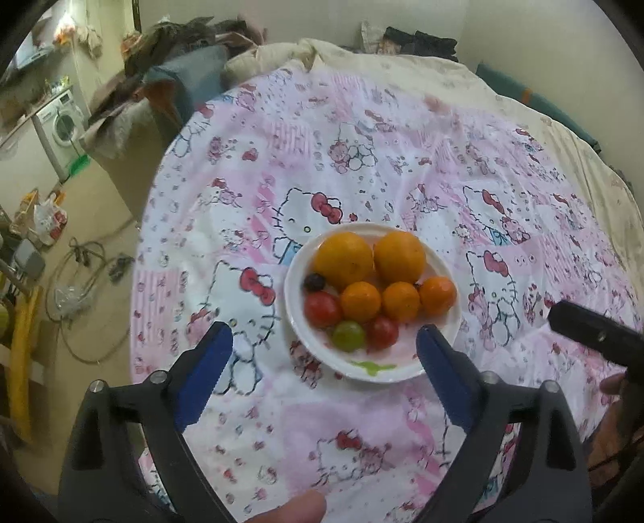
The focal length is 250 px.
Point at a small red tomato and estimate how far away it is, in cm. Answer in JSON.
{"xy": [323, 311], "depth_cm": 23.7}
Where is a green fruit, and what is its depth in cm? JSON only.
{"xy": [347, 336], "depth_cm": 22.8}
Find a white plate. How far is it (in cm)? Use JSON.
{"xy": [397, 364], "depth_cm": 21.8}
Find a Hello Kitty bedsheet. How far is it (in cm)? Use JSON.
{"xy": [296, 153], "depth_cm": 40.4}
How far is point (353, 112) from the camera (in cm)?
48.9
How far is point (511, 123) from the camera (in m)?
0.637
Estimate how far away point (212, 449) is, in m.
0.153
